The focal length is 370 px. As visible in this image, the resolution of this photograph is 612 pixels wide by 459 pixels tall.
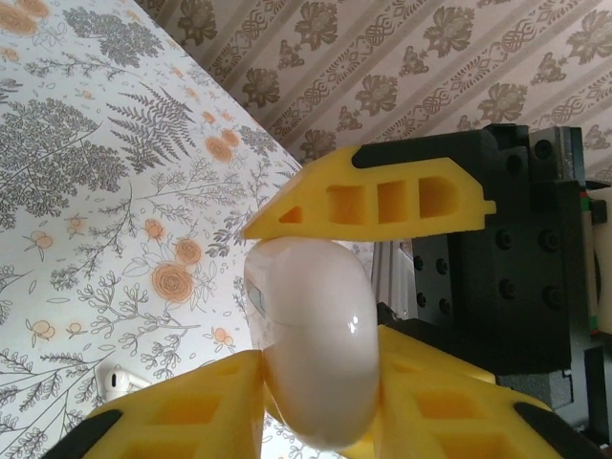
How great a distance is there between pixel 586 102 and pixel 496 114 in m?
0.124

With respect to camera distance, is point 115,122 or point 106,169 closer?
point 106,169

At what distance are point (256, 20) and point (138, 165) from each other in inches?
13.33

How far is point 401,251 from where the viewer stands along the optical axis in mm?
746

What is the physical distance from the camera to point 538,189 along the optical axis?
0.105 meters

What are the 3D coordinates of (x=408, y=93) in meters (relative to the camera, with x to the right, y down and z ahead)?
(0.159, -0.219, 0.593)

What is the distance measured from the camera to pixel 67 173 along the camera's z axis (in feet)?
1.050

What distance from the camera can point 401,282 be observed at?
2.204 ft

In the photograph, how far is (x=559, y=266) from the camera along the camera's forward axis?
0.331 feet

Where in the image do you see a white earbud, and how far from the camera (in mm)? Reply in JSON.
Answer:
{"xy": [115, 382], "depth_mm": 251}

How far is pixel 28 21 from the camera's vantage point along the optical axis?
0.376 meters

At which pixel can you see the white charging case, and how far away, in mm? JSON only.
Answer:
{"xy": [311, 354], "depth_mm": 69}

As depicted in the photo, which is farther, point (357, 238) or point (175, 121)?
point (175, 121)

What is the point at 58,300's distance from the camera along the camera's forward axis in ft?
0.867

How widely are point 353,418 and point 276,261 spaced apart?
34 millimetres

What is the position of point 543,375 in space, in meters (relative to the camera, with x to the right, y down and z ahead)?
(0.063, 0.039, 0.098)

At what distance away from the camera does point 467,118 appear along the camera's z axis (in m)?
0.598

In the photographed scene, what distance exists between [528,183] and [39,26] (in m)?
0.484
